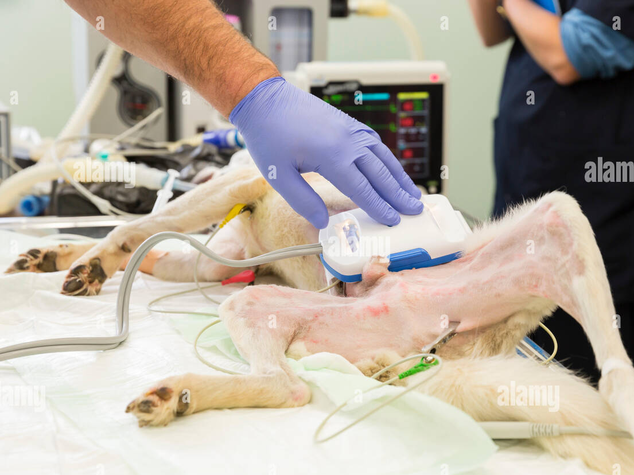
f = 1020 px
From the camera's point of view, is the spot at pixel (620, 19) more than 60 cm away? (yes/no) Yes.
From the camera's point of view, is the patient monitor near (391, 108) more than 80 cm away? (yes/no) Yes.
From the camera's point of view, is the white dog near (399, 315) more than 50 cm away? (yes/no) Yes.
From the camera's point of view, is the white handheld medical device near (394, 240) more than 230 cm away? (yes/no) No.
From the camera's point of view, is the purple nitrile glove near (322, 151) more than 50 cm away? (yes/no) Yes.
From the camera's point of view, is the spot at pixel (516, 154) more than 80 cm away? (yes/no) Yes.
